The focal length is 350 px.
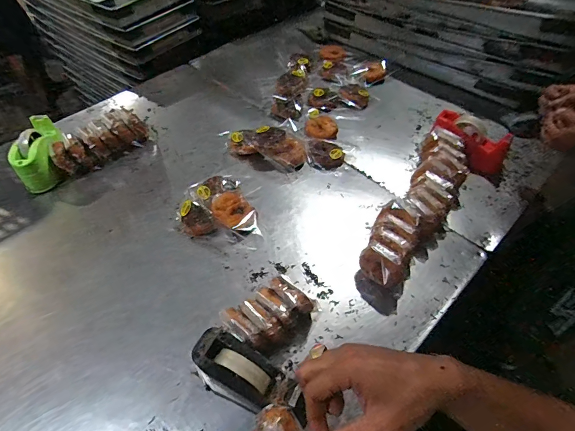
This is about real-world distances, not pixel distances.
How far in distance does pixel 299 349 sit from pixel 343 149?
0.558 m

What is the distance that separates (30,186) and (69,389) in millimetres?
518

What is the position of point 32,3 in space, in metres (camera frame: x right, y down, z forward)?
(-1.082, -0.900, 1.479)

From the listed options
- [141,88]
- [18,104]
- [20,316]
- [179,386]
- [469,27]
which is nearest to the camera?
[179,386]

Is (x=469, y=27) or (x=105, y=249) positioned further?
(x=469, y=27)

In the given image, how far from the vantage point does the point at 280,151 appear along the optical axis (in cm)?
90.4

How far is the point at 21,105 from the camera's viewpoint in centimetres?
227.3

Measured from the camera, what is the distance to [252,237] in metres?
0.800

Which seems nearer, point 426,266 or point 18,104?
point 426,266

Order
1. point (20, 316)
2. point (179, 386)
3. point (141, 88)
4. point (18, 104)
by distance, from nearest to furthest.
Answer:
1. point (179, 386)
2. point (20, 316)
3. point (141, 88)
4. point (18, 104)

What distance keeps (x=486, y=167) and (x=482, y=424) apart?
709 mm

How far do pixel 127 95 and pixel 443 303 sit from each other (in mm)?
1143

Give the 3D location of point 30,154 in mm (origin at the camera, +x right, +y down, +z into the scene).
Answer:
(-625, -148, 848)

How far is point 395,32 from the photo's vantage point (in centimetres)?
115.8

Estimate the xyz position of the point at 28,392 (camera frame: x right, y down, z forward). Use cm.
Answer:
(-45.0, 30.8, 60.4)

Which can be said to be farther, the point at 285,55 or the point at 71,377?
the point at 285,55

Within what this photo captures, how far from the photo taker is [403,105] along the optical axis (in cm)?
109.4

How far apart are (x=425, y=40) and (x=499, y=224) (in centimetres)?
63.6

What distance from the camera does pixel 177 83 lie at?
123.0cm

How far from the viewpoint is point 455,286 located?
73.0 centimetres

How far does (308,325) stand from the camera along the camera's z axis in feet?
2.230

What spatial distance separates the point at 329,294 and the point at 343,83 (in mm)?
727

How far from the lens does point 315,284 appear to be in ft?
2.409
